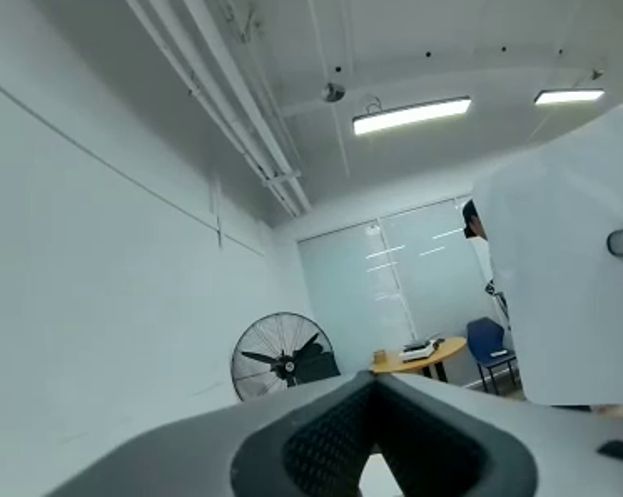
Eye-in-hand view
Kindly provide the distance between the surface at (498, 114) and the surface at (283, 47). (Unit: meters) Return JSON. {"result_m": 3.36}
Kindly provide the distance between the surface at (313, 302) and the surface at (406, 329). (Unit: meters) Return JSON. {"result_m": 1.21}
Kindly provide the distance between the surface at (212, 306) and the surface at (349, 262). (Unit: meters) Return JSON. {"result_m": 1.90}
What is the distance between the camera and the surface at (498, 114)? (Unit: meters) Return JSON. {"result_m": 3.01}
